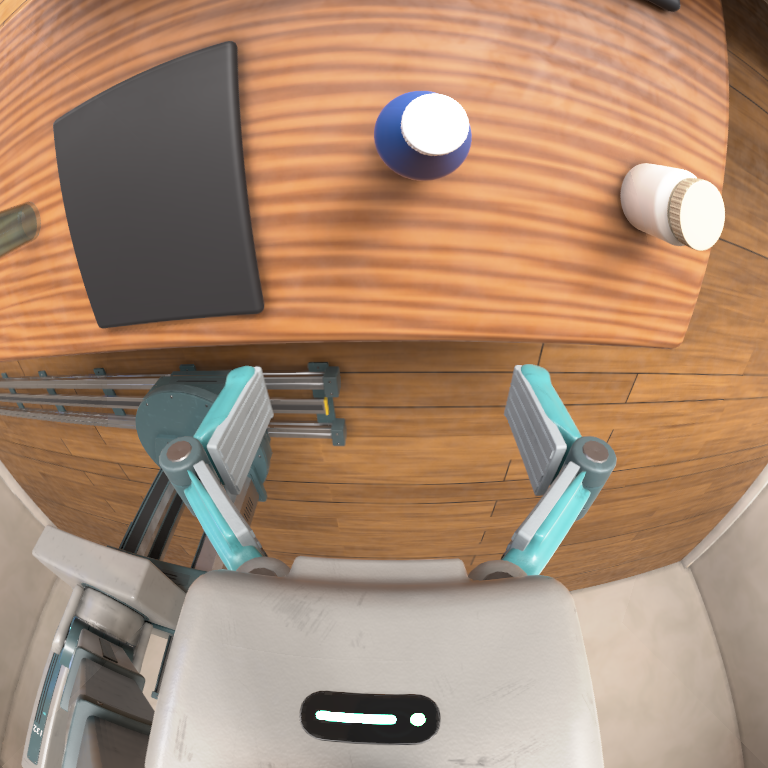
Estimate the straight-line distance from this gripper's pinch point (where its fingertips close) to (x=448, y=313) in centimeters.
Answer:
31.3

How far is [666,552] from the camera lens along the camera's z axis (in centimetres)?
194.5

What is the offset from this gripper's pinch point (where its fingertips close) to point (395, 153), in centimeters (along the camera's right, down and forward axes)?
(0.6, -14.3, 4.7)

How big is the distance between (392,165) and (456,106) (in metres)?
0.080

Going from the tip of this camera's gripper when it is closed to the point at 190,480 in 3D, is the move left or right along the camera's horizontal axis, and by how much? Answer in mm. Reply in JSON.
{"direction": "left", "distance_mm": 58}

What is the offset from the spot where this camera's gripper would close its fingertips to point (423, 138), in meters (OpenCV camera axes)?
(0.017, -0.117, 0.000)

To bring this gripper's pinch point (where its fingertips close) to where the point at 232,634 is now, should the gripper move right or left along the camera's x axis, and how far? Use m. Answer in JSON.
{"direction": "left", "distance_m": 0.025}

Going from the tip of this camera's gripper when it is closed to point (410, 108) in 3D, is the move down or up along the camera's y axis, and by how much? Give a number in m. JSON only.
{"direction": "up", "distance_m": 0.129}

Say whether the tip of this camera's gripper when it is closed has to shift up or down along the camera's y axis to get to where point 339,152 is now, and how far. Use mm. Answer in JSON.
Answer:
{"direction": "up", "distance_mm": 247}

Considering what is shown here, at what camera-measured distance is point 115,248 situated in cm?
34.8

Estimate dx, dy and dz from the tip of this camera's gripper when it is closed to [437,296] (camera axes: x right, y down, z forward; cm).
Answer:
(6.3, -10.8, 27.7)

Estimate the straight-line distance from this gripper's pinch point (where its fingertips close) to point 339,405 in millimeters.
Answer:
975

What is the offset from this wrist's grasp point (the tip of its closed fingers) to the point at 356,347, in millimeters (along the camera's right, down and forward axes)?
(-78, -104, 839)

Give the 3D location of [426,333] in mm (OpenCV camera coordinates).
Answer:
(54, -64, 444)

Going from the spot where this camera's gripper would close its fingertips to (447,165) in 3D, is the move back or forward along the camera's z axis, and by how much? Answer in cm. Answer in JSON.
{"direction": "forward", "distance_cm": 5.3}

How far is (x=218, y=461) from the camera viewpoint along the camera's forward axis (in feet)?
0.324

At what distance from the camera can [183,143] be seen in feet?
0.924

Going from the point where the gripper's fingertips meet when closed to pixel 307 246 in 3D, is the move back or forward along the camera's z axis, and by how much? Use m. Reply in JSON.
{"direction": "forward", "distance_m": 0.243}

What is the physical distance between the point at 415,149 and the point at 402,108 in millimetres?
43
